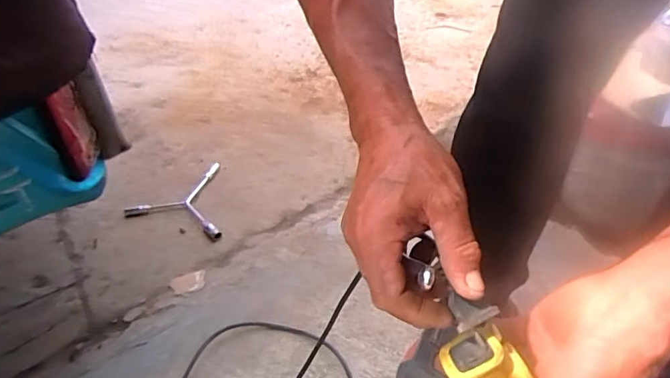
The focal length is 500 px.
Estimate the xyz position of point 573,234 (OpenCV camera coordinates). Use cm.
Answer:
(46.3, 8.8, 97.4)

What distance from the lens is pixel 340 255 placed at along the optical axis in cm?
100.2

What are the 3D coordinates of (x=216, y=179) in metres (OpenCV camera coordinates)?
(-0.286, -0.023, 1.216)

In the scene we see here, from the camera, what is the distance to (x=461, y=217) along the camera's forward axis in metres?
0.313

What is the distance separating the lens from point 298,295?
92.8 centimetres

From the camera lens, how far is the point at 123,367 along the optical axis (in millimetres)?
854

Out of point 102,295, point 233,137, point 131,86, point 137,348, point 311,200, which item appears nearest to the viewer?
point 137,348

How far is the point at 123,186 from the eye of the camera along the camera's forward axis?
1.180 metres

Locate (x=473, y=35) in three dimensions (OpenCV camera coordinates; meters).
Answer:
(0.494, -0.546, 1.790)

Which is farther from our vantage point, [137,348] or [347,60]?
[137,348]

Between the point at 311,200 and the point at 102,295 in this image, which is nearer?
the point at 102,295

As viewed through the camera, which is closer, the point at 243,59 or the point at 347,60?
the point at 347,60

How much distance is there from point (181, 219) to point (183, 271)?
0.512 ft

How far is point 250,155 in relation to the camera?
1.295 metres

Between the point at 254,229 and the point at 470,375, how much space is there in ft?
2.760

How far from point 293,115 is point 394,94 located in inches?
43.86

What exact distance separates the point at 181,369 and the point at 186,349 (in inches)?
1.67

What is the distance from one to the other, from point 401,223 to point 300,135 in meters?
1.083

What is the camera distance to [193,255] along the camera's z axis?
105.0cm

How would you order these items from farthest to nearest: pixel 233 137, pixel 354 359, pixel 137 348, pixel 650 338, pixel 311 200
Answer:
pixel 233 137, pixel 311 200, pixel 137 348, pixel 354 359, pixel 650 338

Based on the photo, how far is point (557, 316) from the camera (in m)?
0.342

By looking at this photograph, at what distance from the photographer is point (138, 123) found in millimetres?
1352

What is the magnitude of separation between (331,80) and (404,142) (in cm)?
124.1
